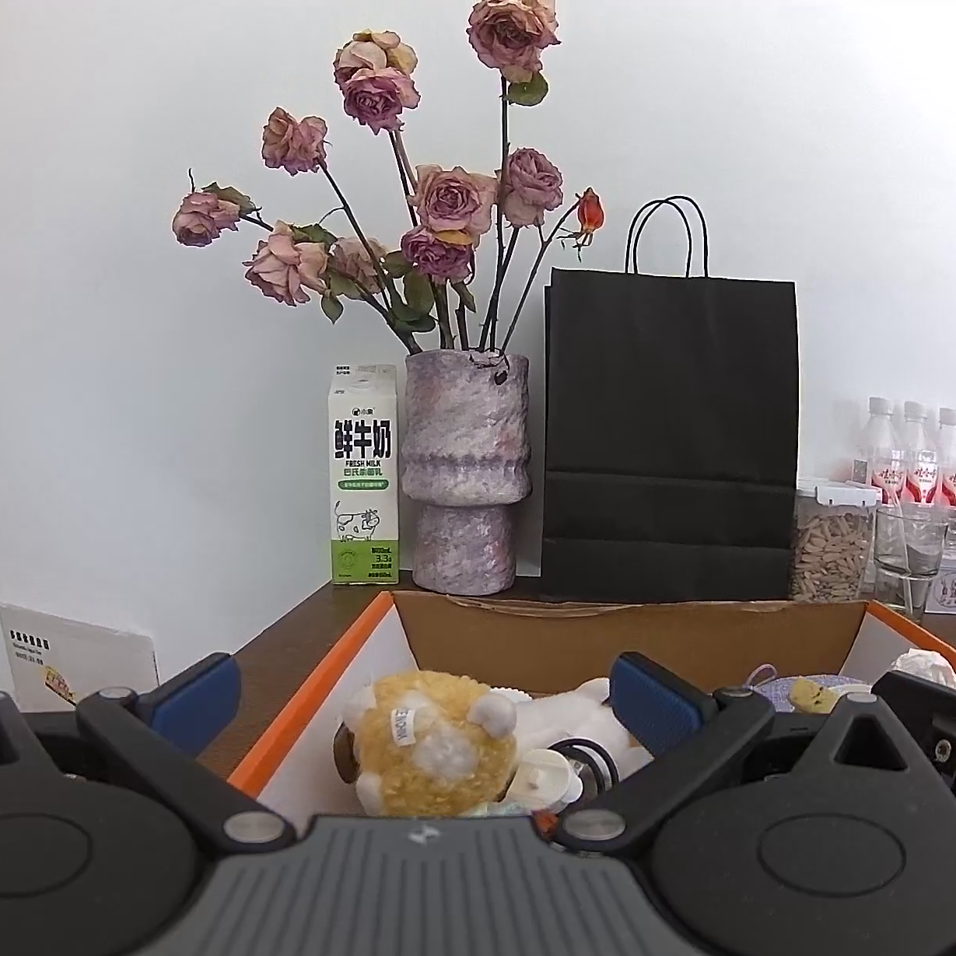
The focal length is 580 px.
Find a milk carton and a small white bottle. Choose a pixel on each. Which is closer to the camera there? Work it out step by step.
Milk carton: pixel (363, 477), depth ≈ 60.5 cm
Small white bottle: pixel (544, 780), depth ≈ 20.1 cm
Comparison: 20.1 < 60.5
Closer: small white bottle
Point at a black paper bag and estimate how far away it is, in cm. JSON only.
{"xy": [669, 438], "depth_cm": 52.0}
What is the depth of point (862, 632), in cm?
30.4
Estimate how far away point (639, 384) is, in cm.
52.3
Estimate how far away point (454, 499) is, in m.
0.560
